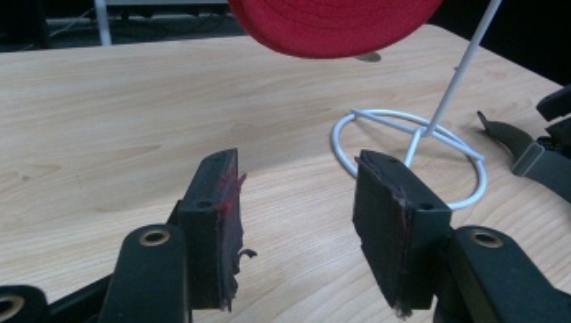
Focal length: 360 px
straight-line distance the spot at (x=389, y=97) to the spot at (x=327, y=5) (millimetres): 277
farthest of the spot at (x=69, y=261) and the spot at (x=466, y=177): spot at (x=466, y=177)
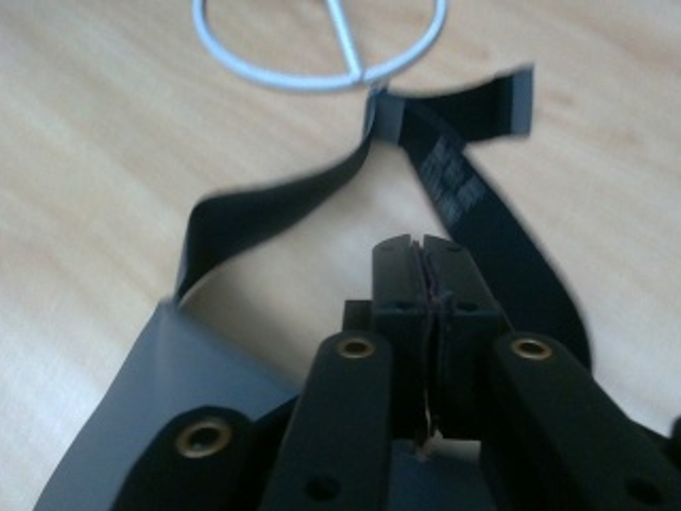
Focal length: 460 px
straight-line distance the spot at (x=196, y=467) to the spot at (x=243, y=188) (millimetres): 163
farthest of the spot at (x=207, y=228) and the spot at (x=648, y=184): spot at (x=648, y=184)
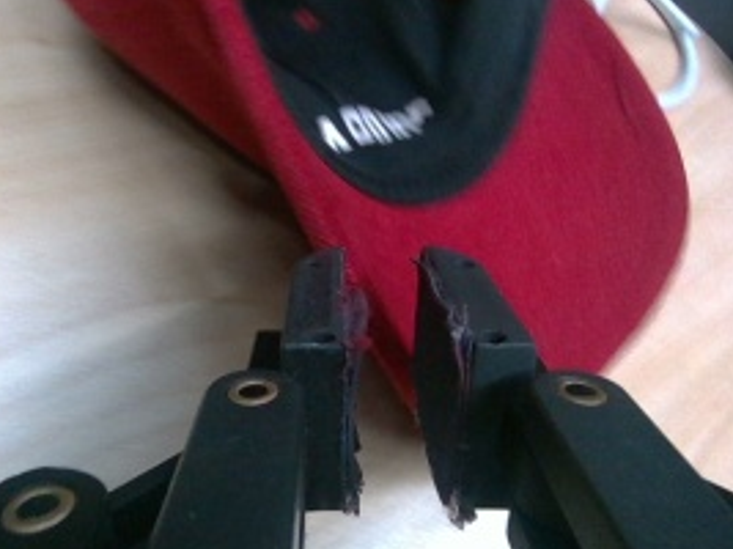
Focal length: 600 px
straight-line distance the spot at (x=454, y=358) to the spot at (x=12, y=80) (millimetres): 164
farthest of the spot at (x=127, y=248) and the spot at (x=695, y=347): spot at (x=695, y=347)
